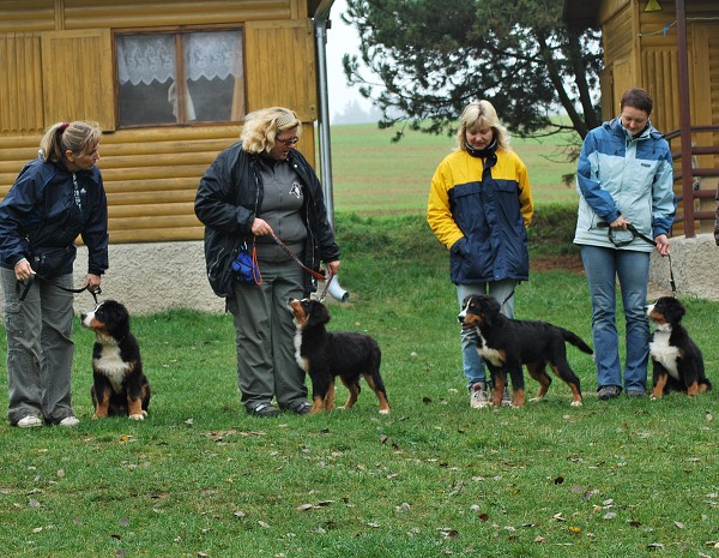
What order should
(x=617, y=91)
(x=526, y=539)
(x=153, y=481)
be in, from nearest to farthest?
(x=526, y=539) → (x=153, y=481) → (x=617, y=91)

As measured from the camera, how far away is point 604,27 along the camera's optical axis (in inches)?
790

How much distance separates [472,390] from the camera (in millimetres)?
9180

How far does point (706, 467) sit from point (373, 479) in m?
1.87

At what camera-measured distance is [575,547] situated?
5.71 m

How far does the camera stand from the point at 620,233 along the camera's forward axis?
924 centimetres

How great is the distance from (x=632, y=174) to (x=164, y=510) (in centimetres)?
457

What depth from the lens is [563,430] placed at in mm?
8062

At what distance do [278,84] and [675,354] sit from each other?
7.82 meters

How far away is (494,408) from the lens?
29.1 feet

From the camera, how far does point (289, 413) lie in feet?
29.3

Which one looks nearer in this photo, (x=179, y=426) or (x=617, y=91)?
(x=179, y=426)

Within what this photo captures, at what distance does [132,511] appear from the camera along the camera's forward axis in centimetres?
639

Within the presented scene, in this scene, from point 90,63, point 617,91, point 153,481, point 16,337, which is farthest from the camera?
point 617,91

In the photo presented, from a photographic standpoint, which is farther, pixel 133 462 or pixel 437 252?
pixel 437 252

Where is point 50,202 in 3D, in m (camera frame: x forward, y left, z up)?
(8.47, 2.08, 0.52)

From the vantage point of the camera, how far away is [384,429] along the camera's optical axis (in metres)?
8.20

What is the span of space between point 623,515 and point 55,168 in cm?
449

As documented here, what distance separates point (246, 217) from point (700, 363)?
3617 millimetres

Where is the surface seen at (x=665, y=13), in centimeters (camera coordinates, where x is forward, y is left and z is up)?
(1756, -428, 370)

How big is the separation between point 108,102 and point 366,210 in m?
17.8

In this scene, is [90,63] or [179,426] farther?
[90,63]

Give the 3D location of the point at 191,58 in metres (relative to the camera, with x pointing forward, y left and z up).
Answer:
(15.84, 2.12, 2.78)
